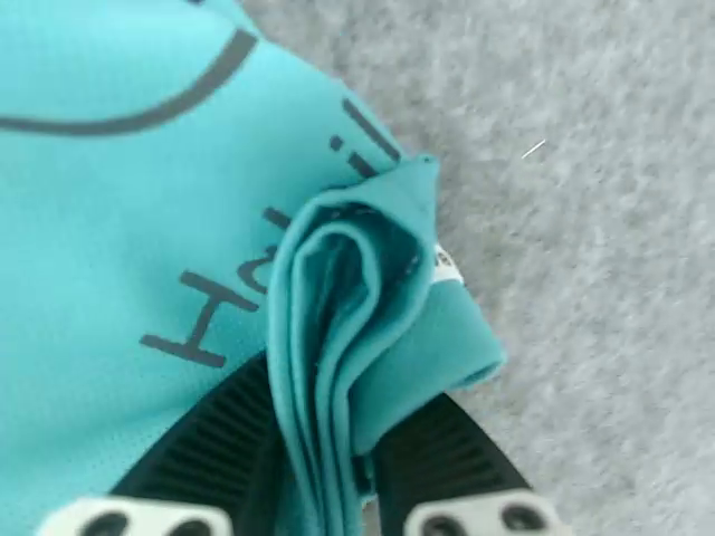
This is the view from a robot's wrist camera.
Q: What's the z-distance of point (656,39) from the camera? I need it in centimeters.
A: Roughly 15.4 cm.
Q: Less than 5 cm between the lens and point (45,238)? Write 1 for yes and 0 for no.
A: 0
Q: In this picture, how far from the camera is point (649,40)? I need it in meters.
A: Close to 0.154 m.
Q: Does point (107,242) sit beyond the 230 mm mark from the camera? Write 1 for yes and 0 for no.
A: 0
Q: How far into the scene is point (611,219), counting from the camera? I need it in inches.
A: It's roughly 6.7 in from the lens.
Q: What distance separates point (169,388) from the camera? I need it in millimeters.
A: Point (169,388) sits about 120 mm away.
